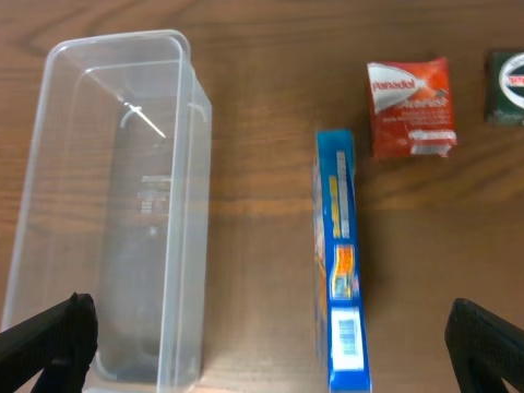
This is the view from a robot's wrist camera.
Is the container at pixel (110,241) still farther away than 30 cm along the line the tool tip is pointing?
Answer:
no
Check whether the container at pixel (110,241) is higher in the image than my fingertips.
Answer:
yes
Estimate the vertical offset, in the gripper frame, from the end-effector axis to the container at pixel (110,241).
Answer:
12.6 cm down
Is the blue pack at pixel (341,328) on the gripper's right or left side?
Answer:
right
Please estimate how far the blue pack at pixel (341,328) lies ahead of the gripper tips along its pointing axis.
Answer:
9.3 cm
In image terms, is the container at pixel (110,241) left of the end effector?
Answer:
yes
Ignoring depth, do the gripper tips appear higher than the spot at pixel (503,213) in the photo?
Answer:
no
